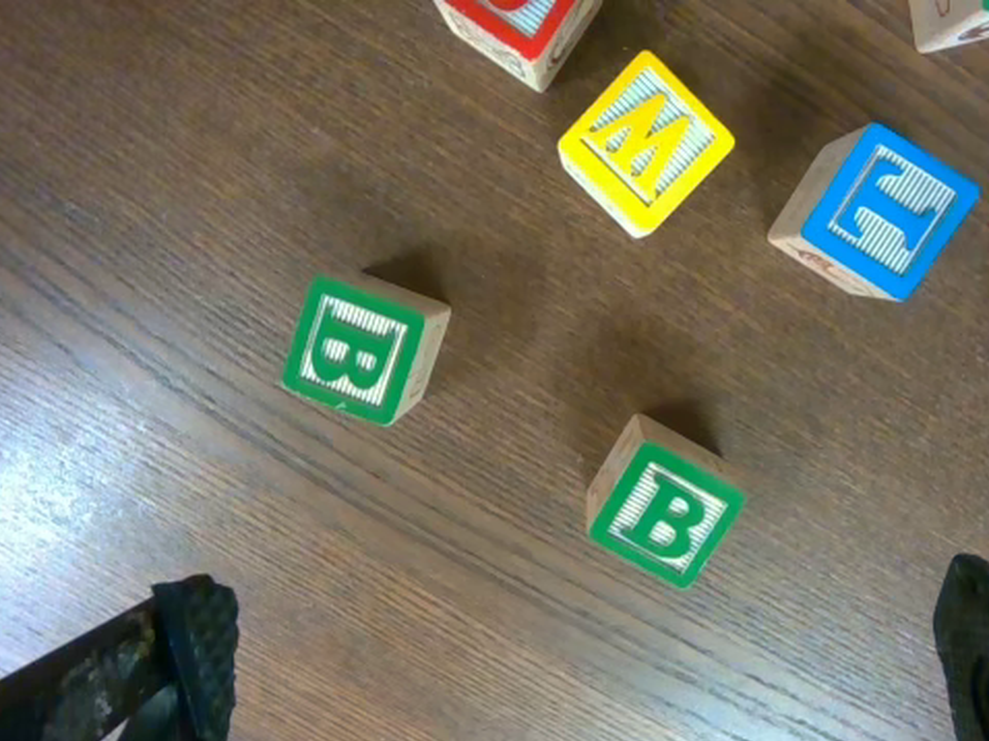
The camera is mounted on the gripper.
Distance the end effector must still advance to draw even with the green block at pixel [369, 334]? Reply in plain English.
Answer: That'd be 3.2 inches.
